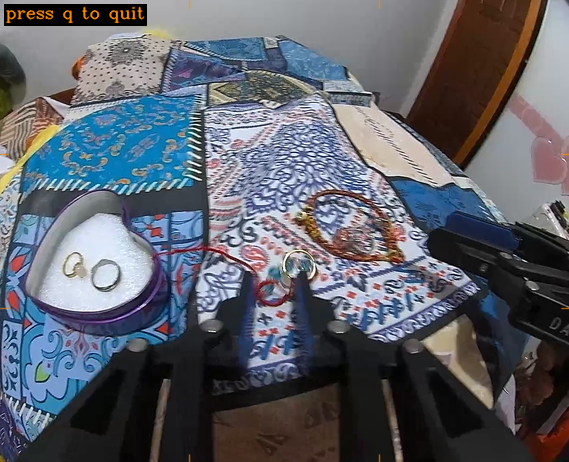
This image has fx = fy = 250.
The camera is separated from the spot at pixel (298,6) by 990 millimetres.
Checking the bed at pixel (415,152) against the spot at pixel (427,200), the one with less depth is the spot at pixel (427,200).
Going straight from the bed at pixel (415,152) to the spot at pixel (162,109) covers 379 millimetres.
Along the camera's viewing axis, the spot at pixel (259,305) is 121 millimetres out.
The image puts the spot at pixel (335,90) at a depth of 540 millimetres.
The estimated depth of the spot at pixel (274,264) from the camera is 138 millimetres.
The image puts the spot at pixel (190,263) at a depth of 162 millimetres.
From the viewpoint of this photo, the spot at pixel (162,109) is 298 millimetres away.
